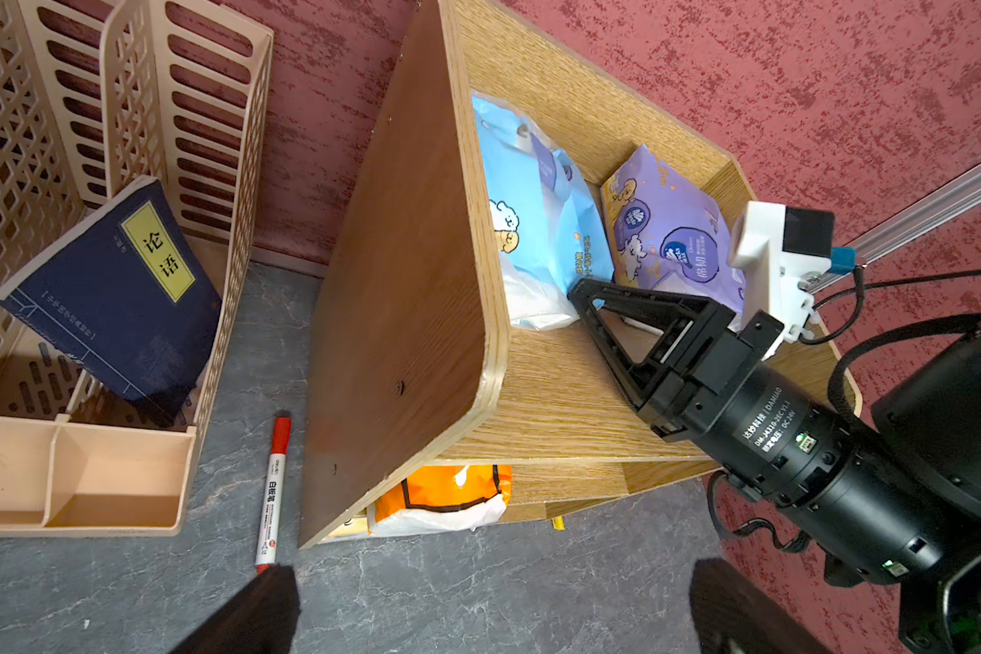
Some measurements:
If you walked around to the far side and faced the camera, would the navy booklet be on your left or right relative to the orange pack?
right
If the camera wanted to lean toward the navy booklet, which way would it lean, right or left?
left
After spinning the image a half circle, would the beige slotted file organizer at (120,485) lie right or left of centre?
right
